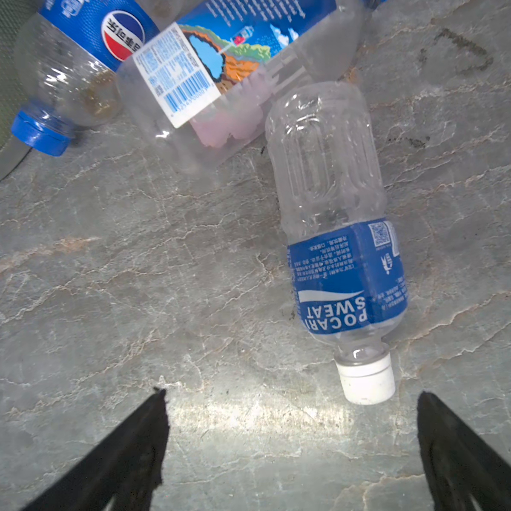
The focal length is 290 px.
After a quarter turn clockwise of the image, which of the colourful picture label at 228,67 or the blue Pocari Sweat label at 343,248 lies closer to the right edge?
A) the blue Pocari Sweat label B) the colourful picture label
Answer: B) the colourful picture label
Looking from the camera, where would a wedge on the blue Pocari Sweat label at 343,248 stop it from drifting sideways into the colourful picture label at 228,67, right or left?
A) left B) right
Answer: A) left
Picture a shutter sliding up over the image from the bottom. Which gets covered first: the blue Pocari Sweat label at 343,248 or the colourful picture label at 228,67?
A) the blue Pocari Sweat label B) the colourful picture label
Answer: A) the blue Pocari Sweat label
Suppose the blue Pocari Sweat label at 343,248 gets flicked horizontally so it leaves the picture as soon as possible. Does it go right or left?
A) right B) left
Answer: A) right
